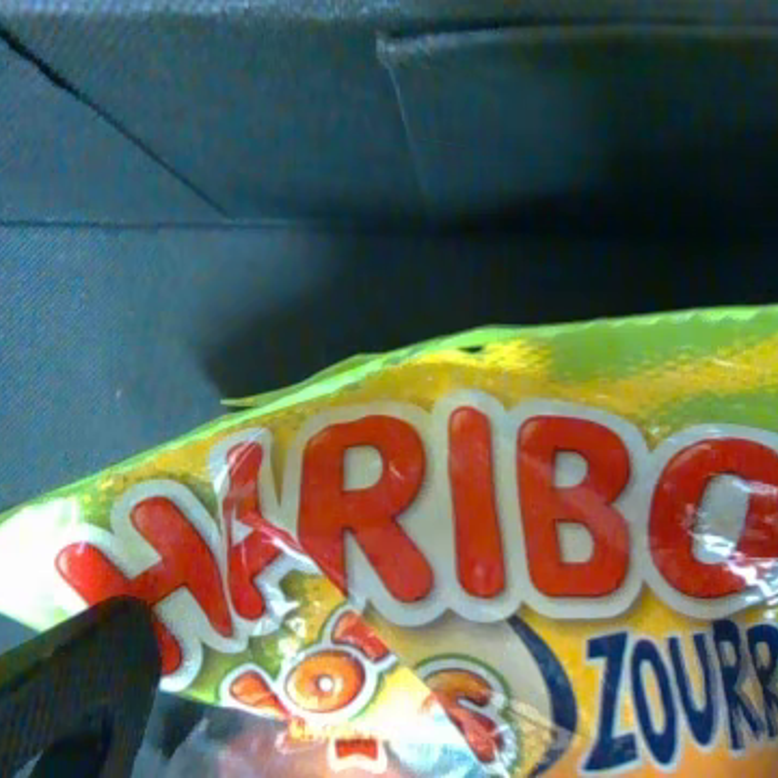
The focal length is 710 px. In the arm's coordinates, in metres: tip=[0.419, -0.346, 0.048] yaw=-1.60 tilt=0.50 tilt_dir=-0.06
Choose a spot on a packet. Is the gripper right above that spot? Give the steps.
Packet: pixel (476, 558)
Going straight down, the gripper lands at: (467, 638)
Offset right in the image ≈ 0.001 m
Offset up in the image ≈ 0.013 m
Image right, in the arm's axes = (cos(yaw), sin(yaw)) = (cos(-1.60), sin(-1.60)) = (-0.029, -1.000)
Image up, in the arm's axes = (-sin(yaw), cos(yaw)) = (1.000, -0.029)
Move = offset right × image right + offset up × image up = 0.001 × (-0.029, -1.000) + 0.013 × (1.000, -0.029) = (0.013, -0.001) m
Target = tip + move = (0.419, -0.346) + (0.013, -0.001) = (0.432, -0.347) m
Distance to move = √(0.013² + (-0.001)²) = 0.013 m
Lined up (within 0.02 m)? 0.013 < 0.02, so yes
